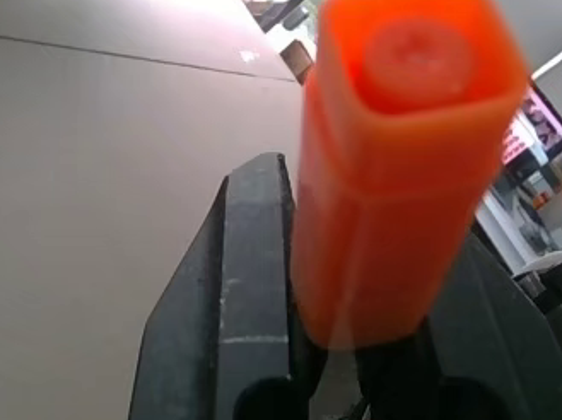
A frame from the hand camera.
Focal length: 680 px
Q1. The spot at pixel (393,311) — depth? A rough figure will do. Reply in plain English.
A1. The camera is 6cm from the spot at pixel (393,311).

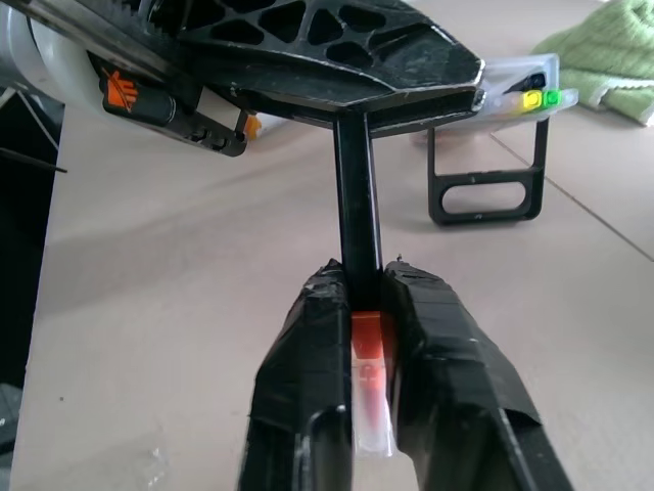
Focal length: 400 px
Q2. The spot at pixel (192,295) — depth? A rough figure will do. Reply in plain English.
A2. The camera is 26cm from the spot at pixel (192,295).

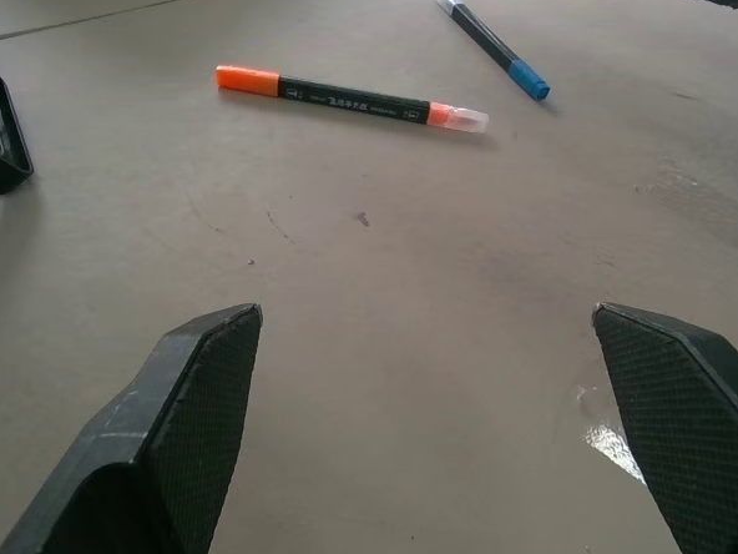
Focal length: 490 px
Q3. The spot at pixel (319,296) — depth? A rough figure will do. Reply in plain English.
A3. The camera is 17cm from the spot at pixel (319,296).

